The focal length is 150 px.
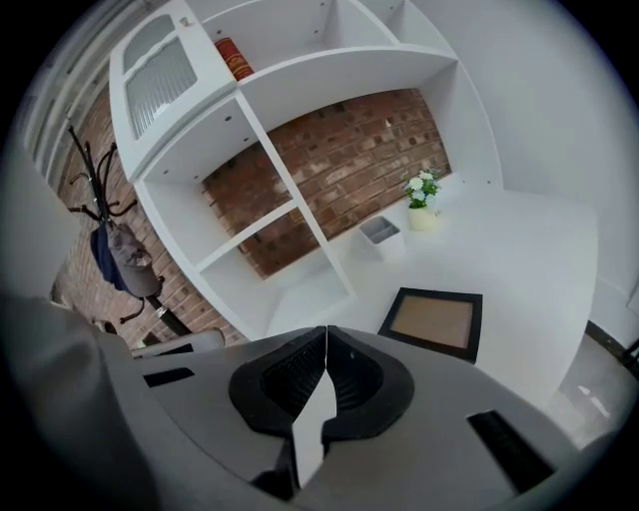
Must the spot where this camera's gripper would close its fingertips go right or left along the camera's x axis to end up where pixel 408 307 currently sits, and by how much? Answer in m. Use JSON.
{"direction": "right", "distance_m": 0.149}

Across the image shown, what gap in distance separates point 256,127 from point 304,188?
1.075 ft

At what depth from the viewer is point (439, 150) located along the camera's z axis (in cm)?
55.0

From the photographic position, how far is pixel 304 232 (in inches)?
22.60

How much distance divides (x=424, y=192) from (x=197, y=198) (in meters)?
0.660

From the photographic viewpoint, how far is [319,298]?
1.294 ft

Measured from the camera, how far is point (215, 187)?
1.482ft

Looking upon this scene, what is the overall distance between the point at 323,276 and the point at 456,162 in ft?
2.462

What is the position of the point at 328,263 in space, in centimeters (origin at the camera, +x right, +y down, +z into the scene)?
(0.4, 3.1, 52.3)

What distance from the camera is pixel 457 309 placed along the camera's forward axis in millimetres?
184

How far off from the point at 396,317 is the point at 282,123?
595 mm

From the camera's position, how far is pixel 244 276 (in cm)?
42.6

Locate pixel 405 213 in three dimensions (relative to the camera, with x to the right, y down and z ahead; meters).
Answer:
(0.294, -0.158, 0.522)

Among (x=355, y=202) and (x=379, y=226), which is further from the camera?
(x=355, y=202)

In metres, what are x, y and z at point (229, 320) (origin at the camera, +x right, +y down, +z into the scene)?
(-0.234, 0.156, 0.304)

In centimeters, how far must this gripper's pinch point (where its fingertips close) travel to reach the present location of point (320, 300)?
28.7

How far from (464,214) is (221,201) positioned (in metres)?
0.842

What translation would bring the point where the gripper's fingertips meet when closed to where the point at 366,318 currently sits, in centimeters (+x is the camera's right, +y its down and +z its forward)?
(8.4, 7.3, 17.3)

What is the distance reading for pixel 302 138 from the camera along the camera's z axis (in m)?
0.457

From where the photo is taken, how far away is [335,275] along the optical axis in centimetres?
44.7

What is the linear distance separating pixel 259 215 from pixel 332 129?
42.4cm

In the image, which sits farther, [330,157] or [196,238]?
[330,157]

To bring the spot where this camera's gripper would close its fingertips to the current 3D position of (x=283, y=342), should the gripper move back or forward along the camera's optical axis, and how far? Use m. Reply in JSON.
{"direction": "back", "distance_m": 0.024}

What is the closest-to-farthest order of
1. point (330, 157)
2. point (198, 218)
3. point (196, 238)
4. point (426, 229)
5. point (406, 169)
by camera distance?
point (196, 238) → point (198, 218) → point (426, 229) → point (330, 157) → point (406, 169)

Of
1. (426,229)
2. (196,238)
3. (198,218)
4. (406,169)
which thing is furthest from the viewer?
(406,169)

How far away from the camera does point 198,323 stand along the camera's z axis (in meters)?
0.621

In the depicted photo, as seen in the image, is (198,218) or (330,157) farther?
(330,157)
